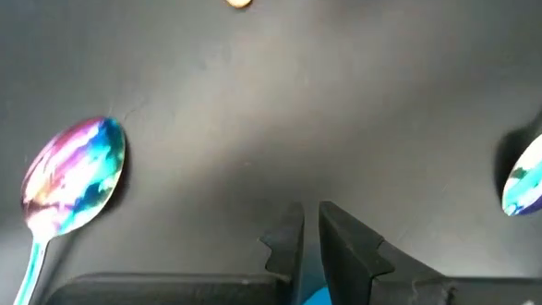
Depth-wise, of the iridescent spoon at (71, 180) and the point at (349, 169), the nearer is the iridescent spoon at (71, 180).
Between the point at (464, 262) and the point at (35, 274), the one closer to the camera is the point at (35, 274).
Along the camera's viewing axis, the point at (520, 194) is 19.6 centimeters out.
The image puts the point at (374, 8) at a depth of 19.7 centimeters.
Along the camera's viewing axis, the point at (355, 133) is 19.5 centimeters out.
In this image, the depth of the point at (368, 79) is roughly 19.6 centimeters.
